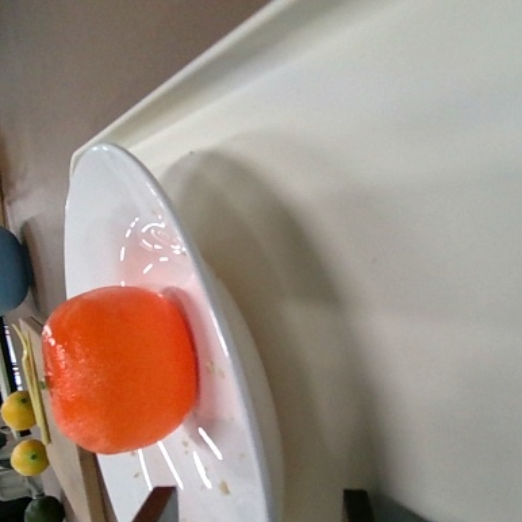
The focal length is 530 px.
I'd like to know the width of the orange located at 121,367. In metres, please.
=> It's about 0.057 m across.
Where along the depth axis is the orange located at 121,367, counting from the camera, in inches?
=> The depth is 7.5 in.
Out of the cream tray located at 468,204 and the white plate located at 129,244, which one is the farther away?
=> That's the white plate.
